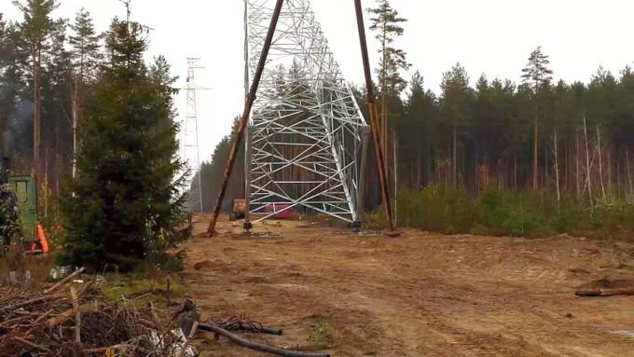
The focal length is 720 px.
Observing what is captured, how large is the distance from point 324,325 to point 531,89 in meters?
50.1

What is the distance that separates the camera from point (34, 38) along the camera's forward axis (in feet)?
136

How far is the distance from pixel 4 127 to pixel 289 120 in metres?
18.0

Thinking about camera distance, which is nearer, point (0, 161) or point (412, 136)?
point (0, 161)

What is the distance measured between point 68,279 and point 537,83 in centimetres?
5331

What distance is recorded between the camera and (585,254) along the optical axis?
1695 cm

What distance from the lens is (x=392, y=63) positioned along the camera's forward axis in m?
42.9

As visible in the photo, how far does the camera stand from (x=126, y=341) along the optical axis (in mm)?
5672

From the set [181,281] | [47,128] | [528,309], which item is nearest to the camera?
[528,309]

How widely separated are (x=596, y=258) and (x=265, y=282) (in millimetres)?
7932

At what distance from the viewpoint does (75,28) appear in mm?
48281

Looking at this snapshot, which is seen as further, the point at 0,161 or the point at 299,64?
the point at 299,64

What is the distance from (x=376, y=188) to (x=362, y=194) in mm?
24304

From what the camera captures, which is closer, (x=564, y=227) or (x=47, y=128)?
(x=564, y=227)

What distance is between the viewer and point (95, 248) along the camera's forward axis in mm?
12367

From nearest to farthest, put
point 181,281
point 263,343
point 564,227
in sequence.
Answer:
1. point 263,343
2. point 181,281
3. point 564,227

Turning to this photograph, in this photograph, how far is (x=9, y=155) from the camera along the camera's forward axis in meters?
15.4

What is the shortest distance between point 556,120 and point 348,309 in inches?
1808

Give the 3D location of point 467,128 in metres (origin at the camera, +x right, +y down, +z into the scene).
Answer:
(12.50, -4.18, 59.78)

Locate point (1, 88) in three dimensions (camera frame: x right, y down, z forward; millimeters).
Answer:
(-19598, -5616, 44719)

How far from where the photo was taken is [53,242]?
44.0 ft

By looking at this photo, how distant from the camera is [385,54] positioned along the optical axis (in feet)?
140

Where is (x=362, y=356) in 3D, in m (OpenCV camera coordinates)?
(0.47, 1.83, 7.42)
